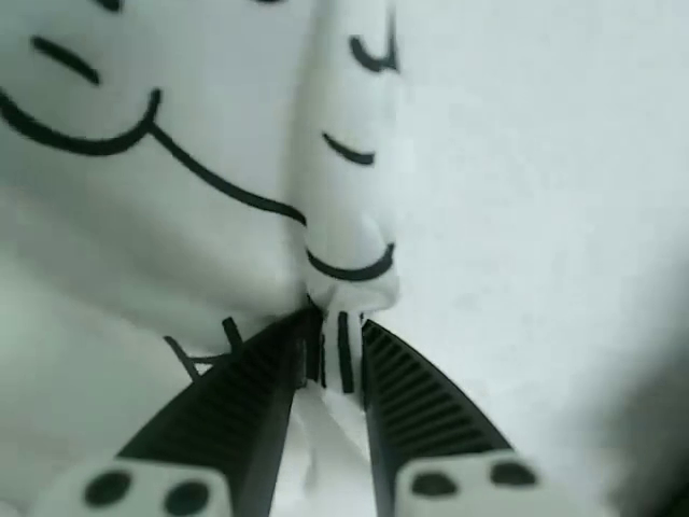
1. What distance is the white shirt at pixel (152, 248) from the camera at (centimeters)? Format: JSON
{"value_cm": 10.6}
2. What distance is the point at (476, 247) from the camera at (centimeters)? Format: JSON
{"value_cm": 10.0}
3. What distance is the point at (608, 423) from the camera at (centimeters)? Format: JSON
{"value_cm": 13.3}
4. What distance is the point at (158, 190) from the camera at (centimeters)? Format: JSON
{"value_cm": 9.7}
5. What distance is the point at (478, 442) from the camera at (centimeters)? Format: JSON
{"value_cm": 8.6}
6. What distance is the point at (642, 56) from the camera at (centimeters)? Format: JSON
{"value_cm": 7.7}
